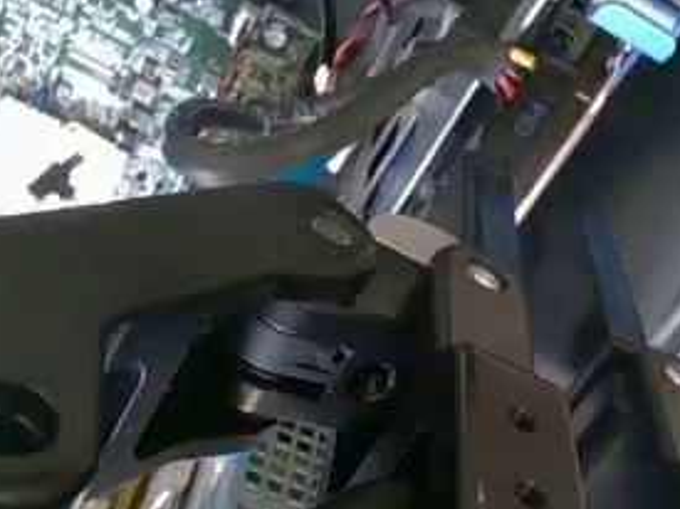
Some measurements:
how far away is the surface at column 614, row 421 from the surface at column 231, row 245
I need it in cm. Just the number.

5.6

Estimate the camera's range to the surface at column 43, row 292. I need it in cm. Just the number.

8.4

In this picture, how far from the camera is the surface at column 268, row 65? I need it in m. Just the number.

0.330

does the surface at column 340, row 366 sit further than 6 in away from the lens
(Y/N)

N

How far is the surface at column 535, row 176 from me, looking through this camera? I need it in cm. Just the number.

19.5

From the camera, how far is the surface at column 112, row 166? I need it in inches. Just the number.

13.9

